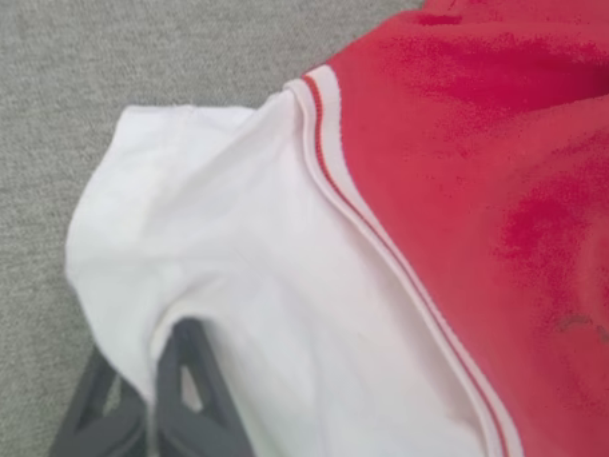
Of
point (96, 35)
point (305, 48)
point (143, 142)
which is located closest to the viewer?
point (143, 142)

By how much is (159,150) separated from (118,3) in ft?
0.20

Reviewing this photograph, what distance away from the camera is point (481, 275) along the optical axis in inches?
7.88

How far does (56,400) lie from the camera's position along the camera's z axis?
14.5 centimetres

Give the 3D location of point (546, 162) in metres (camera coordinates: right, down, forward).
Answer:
(0.076, -0.021, 0.228)

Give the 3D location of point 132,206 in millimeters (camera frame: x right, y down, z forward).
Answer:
(-42, -6, 157)

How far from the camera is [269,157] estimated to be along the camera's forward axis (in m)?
0.18

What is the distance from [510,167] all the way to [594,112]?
0.04 m

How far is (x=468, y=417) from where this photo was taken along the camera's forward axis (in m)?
0.17

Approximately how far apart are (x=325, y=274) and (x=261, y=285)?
0.02 meters

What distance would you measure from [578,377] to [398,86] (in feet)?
0.34

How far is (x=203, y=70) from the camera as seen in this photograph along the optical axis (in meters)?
0.20

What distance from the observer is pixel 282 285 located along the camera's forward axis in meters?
0.17

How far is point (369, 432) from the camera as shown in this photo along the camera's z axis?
0.526 ft

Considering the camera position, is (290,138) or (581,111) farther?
(581,111)

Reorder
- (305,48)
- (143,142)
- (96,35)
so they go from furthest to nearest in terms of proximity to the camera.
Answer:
(305,48)
(96,35)
(143,142)

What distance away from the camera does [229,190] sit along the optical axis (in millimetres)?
172

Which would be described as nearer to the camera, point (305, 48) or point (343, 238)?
point (343, 238)

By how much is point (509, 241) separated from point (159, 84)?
0.378ft

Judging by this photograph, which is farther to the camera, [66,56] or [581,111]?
[581,111]

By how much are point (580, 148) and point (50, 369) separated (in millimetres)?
186

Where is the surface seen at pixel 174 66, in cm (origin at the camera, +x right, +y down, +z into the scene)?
(-3.9, -4.9, 19.7)

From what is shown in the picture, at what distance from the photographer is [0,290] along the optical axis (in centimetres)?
14.9
